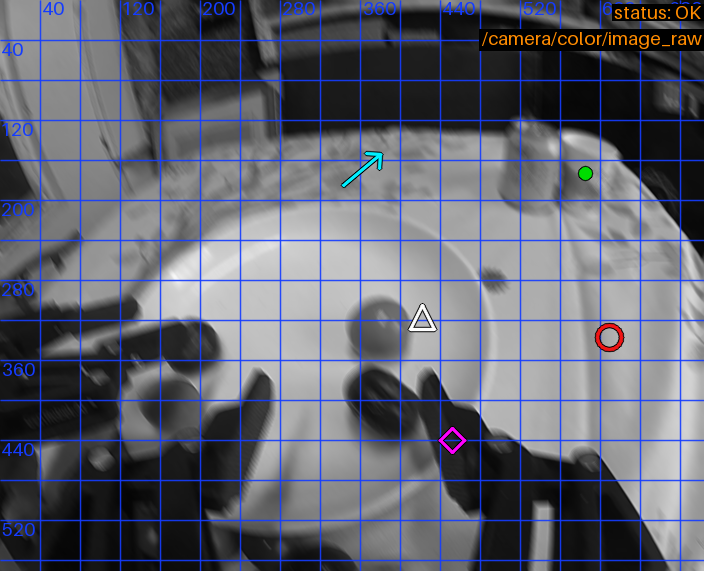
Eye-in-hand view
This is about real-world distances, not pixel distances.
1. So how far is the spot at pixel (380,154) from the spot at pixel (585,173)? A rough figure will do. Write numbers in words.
Twenty-eight centimetres
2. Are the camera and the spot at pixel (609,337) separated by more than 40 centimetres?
No
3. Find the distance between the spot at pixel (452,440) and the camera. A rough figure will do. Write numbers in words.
Eight centimetres
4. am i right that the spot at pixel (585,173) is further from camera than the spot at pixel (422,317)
Yes
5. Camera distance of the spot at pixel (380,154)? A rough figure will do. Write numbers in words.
Forty-four centimetres
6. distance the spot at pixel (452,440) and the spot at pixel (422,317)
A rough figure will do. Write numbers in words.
Fourteen centimetres
